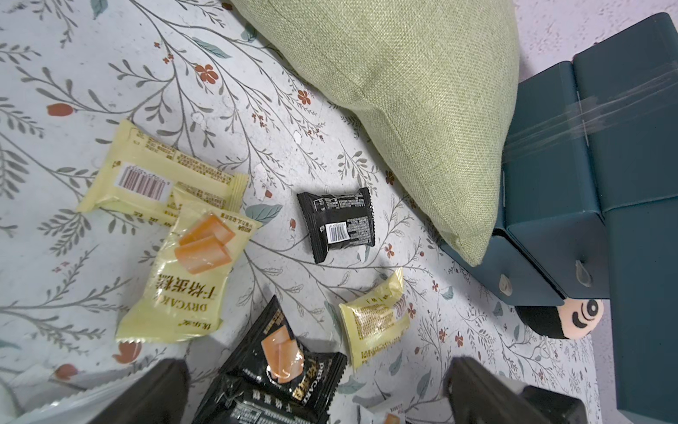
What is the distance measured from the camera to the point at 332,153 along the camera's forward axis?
0.898 ft

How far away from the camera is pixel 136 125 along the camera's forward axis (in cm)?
17.0

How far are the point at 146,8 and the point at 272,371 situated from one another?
238 mm

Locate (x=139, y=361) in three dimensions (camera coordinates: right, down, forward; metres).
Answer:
(-0.106, 0.074, 0.149)

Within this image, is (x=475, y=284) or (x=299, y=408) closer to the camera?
(x=299, y=408)

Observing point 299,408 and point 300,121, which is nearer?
point 299,408

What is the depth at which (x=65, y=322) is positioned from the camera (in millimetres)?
133

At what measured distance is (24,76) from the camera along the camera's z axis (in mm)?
141

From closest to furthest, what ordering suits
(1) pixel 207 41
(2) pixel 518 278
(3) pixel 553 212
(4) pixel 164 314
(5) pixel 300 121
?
(4) pixel 164 314 < (1) pixel 207 41 < (5) pixel 300 121 < (3) pixel 553 212 < (2) pixel 518 278

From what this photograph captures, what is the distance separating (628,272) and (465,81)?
0.582 ft

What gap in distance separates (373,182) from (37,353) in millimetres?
264

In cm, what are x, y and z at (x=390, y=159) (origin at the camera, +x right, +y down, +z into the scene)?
(4.6, -4.6, 27.1)

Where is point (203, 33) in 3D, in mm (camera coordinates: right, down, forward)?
(-101, -125, 210)

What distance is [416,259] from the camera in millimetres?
326

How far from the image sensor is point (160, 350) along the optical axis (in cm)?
15.6

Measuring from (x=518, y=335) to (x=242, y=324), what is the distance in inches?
17.33

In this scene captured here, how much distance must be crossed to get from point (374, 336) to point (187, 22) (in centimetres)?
26.1

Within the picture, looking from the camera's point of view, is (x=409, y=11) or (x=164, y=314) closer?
(x=164, y=314)

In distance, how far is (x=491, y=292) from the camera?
42.7 cm

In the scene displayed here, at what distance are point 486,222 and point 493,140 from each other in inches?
2.81

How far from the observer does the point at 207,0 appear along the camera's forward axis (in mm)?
219

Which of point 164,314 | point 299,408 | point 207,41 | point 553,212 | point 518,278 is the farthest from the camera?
point 518,278

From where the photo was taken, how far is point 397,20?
19.2cm
